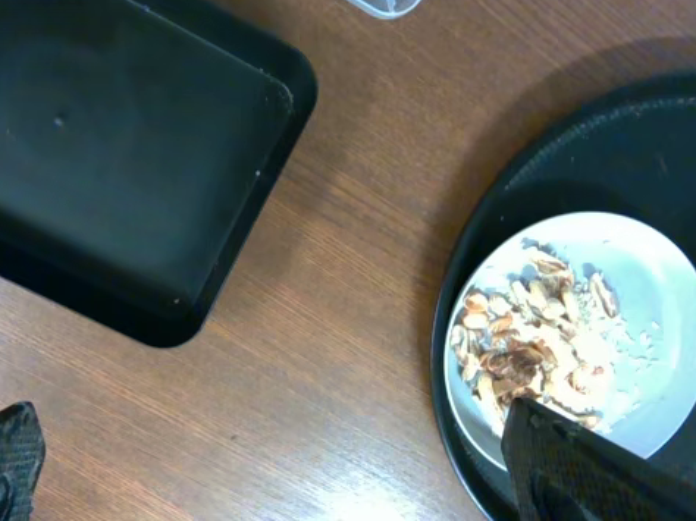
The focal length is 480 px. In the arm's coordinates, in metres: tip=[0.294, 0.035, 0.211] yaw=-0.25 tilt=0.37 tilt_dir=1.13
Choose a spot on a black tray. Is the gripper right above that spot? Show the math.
Black tray: at (639, 159)
Where the gripper would land: (251, 277)
Gap right in the picture ≈ 0.267 m
Gap up in the picture ≈ 0.084 m
Picture right, in the arm's axes = (cos(yaw), sin(yaw)) = (cos(-0.25), sin(-0.25)) = (0.969, -0.247)
Picture up, in the arm's axes = (-sin(yaw), cos(yaw)) = (0.247, 0.969)
Move = gap right × picture right + gap up × picture up = 0.267 × (0.969, -0.247) + 0.084 × (0.247, 0.969) = (0.279, 0.015) m
New position = tip + move = (0.294, 0.035) + (0.279, 0.015) = (0.573, 0.050) m
Length of the move = √(0.279² + 0.015²) = 0.279 m
Lined up (within 0.02 m)? 0.279 ≥ 0.02, so no
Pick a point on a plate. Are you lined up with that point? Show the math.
Plate: at (607, 244)
Where the gripper would land: (251, 277)
Gap right in the picture ≈ 0.242 m
Gap up in the picture ≈ 0.025 m
Picture right, in the arm's axes = (cos(yaw), sin(yaw)) = (cos(-0.25), sin(-0.25)) = (0.969, -0.247)
Picture up, in the arm's axes = (-sin(yaw), cos(yaw)) = (0.247, 0.969)
Move = gap right × picture right + gap up × picture up = 0.242 × (0.969, -0.247) + 0.025 × (0.247, 0.969) = (0.241, -0.036) m
New position = tip + move = (0.294, 0.035) + (0.241, -0.036) = (0.535, -0.001) m
Length of the move = √(0.241² + (-0.036)²) = 0.244 m
Lined up (within 0.02 m)? 0.244 ≥ 0.02, so no
